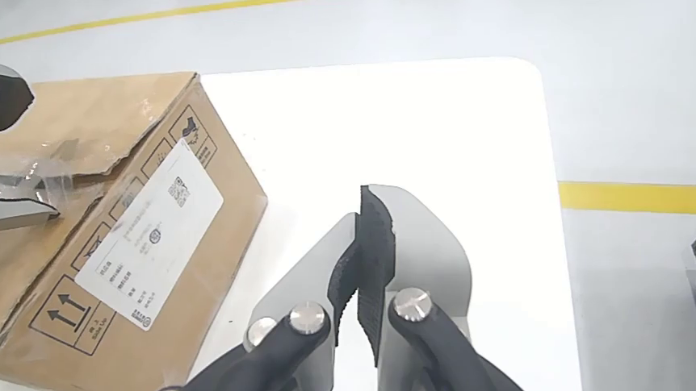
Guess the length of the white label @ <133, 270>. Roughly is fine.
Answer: around 13 centimeters
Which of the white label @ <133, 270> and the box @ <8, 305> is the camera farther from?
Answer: the white label
